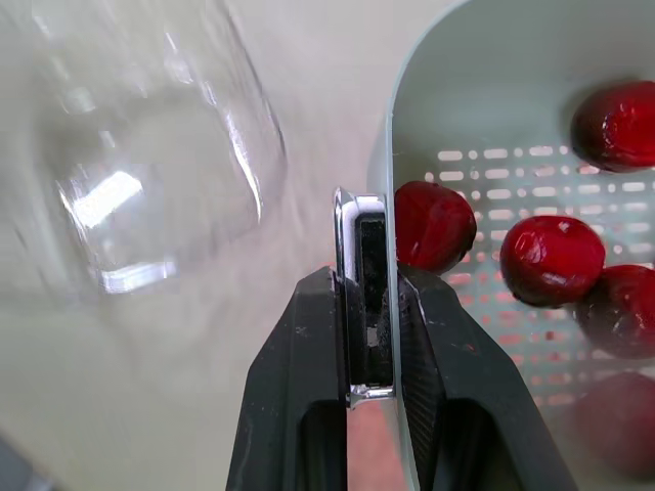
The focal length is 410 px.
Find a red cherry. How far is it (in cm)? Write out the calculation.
Location: (551, 255)
Endpoints: (552, 216), (552, 306)
Span in the image = 306 - 216 = 90 px
True span ≈ 2.9 cm
Distance from the camera = focal length · true span / span in the image = 410 · 2.9 / 90 = 13.2 cm
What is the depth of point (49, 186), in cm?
24.9
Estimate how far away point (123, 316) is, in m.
0.237
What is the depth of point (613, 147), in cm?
12.4
